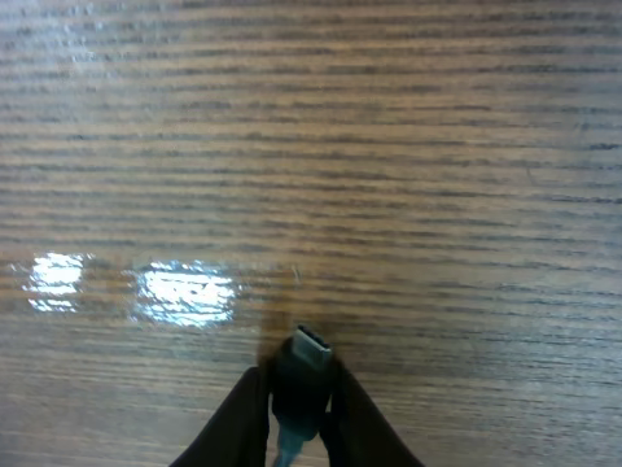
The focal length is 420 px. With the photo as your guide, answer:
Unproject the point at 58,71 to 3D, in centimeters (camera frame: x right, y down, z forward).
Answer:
(-4.4, -2.8, 7.1)

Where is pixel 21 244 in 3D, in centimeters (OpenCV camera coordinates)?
(-6.2, 0.2, 8.7)

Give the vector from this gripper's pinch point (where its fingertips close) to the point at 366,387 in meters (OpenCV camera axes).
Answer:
(0.016, 0.001, 0.003)

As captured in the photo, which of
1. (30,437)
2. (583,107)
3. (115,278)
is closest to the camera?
(583,107)

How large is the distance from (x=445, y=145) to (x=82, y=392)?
104 mm

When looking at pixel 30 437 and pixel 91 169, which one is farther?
pixel 30 437

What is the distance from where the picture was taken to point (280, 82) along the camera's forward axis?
0.070 metres

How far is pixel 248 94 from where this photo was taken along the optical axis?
0.233 feet

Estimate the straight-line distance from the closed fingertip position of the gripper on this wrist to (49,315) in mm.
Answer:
60

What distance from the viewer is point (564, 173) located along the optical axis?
74mm

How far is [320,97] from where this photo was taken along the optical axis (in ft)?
0.231

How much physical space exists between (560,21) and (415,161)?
0.096ft

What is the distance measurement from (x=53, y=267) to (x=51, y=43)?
0.046 m

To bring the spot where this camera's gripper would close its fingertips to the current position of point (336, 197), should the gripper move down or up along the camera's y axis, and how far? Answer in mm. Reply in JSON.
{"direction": "up", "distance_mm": 41}

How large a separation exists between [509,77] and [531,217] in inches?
1.01

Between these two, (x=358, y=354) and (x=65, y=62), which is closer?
(x=65, y=62)

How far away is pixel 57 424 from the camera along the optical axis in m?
0.112

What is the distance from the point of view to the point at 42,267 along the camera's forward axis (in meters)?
0.089

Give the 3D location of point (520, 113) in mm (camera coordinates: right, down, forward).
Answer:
(34, -20, 70)

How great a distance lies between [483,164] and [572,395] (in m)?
0.060

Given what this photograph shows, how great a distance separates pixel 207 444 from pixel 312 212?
0.139 ft

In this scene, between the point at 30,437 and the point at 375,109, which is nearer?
the point at 375,109

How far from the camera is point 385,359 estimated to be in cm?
9.4

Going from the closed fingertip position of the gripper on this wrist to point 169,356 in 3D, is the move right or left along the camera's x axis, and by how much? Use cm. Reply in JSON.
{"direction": "left", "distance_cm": 3.1}

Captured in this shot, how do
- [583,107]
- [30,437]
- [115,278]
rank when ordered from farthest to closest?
[30,437], [115,278], [583,107]

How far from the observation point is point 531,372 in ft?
0.306

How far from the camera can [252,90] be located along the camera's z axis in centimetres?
7.1
